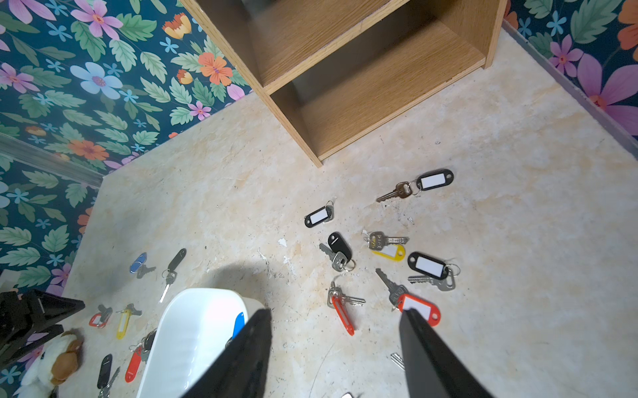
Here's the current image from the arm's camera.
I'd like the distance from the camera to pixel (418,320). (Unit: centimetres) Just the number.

8.7

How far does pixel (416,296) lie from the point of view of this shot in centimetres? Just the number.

27.3

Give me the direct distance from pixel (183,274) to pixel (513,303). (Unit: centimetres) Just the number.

52.0

